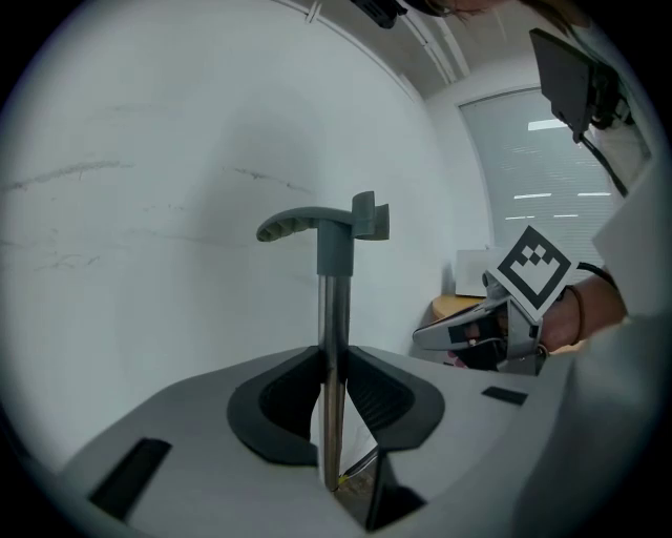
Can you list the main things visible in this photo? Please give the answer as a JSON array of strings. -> ["metal shaft with gray grip", "black gripper fingers", "white wall", "window with blinds", "person's arm", "handheld device with a square marker"]
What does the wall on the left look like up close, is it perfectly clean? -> No, the white wall has several dark scuffs and scratch-like streaks.
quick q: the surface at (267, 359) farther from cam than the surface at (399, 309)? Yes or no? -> No
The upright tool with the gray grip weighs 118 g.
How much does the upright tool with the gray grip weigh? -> 118 g
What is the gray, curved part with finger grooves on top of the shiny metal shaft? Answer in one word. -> Handle
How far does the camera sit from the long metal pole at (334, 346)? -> That's 93 mm.
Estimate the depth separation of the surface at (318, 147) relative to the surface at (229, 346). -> 87 mm.
